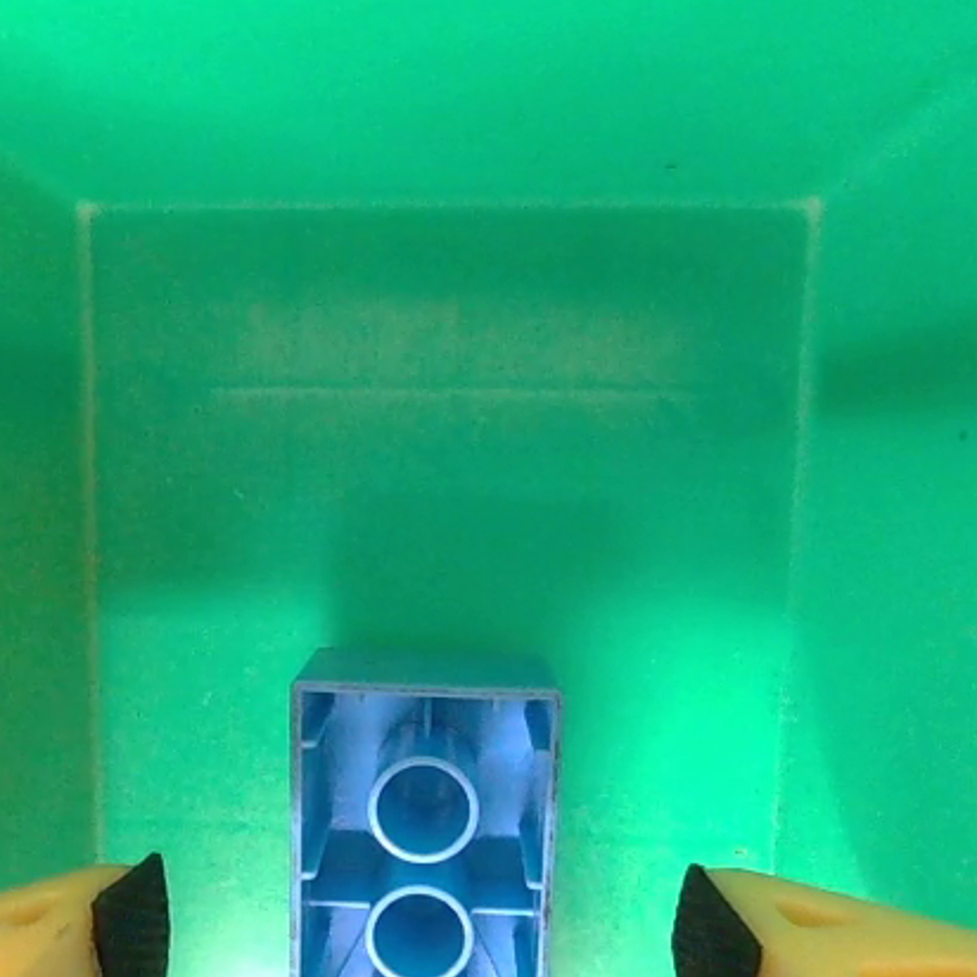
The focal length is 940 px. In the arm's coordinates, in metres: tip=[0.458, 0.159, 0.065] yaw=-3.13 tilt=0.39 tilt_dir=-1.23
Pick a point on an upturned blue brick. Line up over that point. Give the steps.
Upturned blue brick: at (423, 800)
Where the gripper would land: (440, 824)
Error right in the picture ≈ -0.003 m
Error up in the picture ≈ 0.001 m
Picture right, in the arm's axes = (cos(yaw), sin(yaw)) = (cos(-3.13), sin(-3.13)) = (-1.000, -0.012)
Picture up, in the arm's axes = (-sin(yaw), cos(yaw)) = (0.012, -1.000)
Move = error right · picture right + error up · picture up = -0.003 · (-1.000, -0.012) + 0.001 · (0.012, -1.000) = (0.003, -0.001) m
Goal = tip + move = (0.458, 0.159) + (0.003, -0.001) = (0.461, 0.158) m
Distance to move = √(0.003² + (-0.001)²) = 0.003 m
Already lined up (within 0.02 m)? 0.003 < 0.02, so yes
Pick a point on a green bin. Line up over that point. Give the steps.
Green bin: at (435, 385)
Where the gripper would land: (440, 824)
Error right in the picture ≈ -0.003 m
Error up in the picture ≈ 0.057 m
Picture right, in the arm's axes = (cos(yaw), sin(yaw)) = (cos(-3.13), sin(-3.13)) = (-1.000, -0.012)
Picture up, in the arm's axes = (-sin(yaw), cos(yaw)) = (0.012, -1.000)
Move = error right · picture right + error up · picture up = -0.003 · (-1.000, -0.012) + 0.057 · (0.012, -1.000) = (0.004, -0.057) m
Goal = tip + move = (0.458, 0.159) + (0.004, -0.057) = (0.462, 0.102) m
Distance to move = √(0.004² + (-0.057)²) = 0.057 m
Already lined up (within 0.02 m)? 0.057 ≥ 0.02, so no
